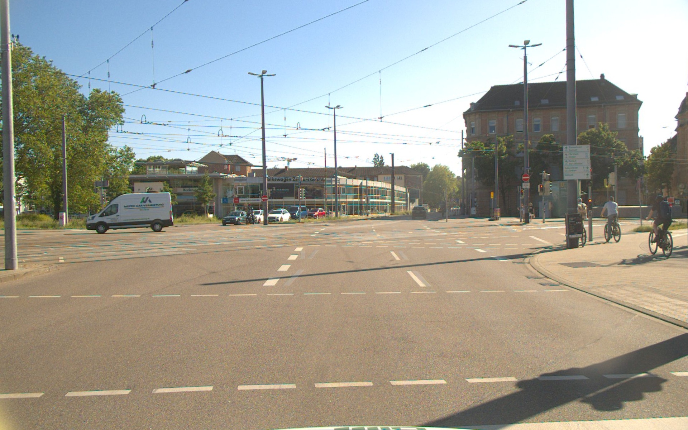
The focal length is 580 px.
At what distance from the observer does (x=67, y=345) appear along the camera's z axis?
21.7 ft

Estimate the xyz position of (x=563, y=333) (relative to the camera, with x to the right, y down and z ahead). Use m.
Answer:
(2.74, 1.49, 7.42)

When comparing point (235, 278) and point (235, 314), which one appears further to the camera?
point (235, 278)

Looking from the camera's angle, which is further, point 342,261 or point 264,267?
point 342,261

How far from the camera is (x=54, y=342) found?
682 cm

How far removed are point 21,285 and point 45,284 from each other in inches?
18.0

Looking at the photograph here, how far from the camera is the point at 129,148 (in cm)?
7941

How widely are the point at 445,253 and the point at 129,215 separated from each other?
93.7ft

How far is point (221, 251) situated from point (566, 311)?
1388 cm

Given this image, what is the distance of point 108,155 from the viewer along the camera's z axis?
243 feet

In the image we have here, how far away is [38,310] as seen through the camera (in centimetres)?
897

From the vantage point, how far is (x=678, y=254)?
17120mm

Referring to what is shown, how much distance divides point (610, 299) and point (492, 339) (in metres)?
4.50

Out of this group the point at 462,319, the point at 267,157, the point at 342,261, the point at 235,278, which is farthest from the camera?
the point at 267,157

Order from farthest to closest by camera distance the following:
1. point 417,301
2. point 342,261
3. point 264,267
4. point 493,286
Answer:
point 342,261, point 264,267, point 493,286, point 417,301

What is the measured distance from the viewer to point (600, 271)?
14289mm

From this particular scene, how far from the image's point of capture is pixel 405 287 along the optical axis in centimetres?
1189

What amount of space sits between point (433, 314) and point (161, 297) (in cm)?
503

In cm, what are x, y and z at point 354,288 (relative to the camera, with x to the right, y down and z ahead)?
(11, 149, 1169)

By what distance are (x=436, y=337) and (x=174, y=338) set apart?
10.6 feet

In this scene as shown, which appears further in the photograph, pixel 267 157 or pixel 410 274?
pixel 267 157

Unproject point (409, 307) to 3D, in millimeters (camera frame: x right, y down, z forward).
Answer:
(965, 1480, 9368)

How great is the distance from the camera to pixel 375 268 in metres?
15.4
